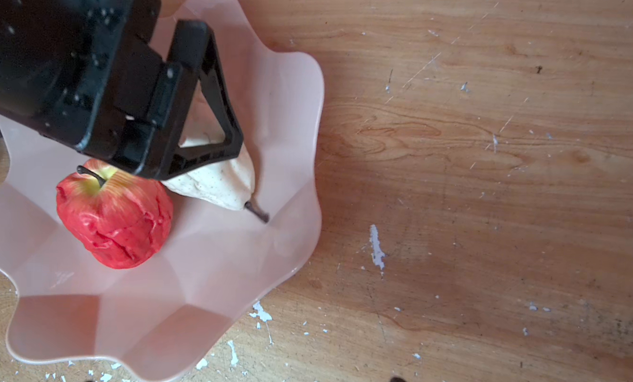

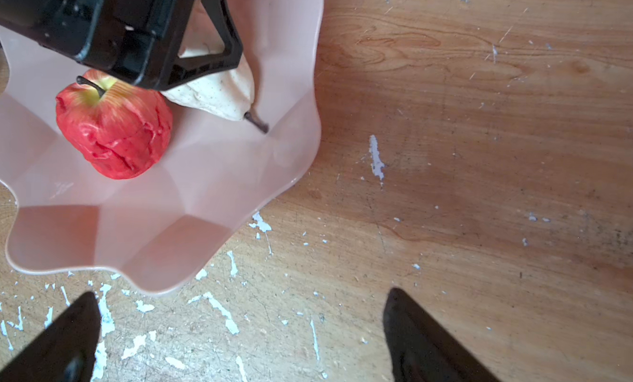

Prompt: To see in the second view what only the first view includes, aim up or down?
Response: up

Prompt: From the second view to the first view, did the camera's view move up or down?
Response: up

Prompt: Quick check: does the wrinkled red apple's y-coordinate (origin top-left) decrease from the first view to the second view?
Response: yes

